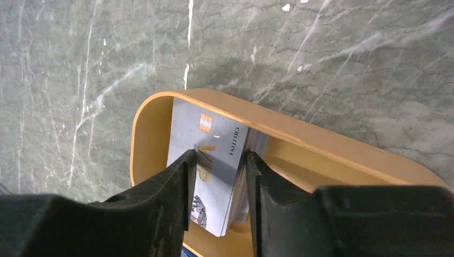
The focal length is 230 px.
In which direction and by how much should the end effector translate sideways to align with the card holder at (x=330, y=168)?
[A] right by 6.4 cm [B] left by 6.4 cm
[A]
